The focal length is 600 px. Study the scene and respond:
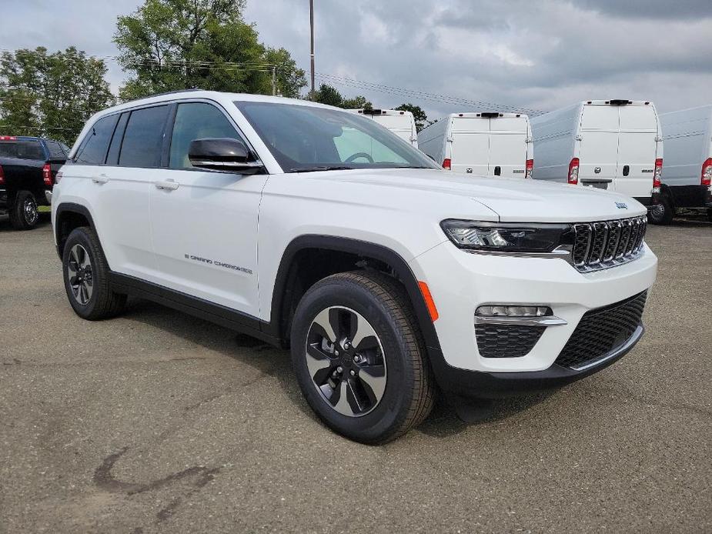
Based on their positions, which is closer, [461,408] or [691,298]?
[461,408]

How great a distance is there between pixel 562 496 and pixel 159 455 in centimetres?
175

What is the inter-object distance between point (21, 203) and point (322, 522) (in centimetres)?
1213

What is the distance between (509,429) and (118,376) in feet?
7.68

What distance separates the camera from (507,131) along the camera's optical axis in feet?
41.7

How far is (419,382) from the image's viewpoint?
258 centimetres

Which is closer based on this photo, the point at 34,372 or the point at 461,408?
the point at 461,408

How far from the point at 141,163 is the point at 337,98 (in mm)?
71191

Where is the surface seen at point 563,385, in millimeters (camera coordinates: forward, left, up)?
(2590, -894, -510)

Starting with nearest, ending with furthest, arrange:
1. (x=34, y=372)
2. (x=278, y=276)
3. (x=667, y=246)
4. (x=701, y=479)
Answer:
(x=701, y=479) < (x=278, y=276) < (x=34, y=372) < (x=667, y=246)

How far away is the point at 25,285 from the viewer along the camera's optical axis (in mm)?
6512

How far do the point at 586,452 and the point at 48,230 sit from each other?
12.3 meters

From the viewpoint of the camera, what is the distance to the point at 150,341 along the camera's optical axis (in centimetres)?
443

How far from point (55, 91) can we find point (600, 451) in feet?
173

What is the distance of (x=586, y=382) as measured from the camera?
363 centimetres

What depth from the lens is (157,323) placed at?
4.90 meters

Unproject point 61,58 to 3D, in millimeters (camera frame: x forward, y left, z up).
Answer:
(47188, 23204, 16449)

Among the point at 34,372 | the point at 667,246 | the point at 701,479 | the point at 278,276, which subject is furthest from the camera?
the point at 667,246

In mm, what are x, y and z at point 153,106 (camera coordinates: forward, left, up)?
(4254, 1436, 1139)

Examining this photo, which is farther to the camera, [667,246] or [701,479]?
[667,246]

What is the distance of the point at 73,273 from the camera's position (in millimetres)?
5004

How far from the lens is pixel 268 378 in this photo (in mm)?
3693

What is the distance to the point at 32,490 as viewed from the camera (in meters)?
2.42
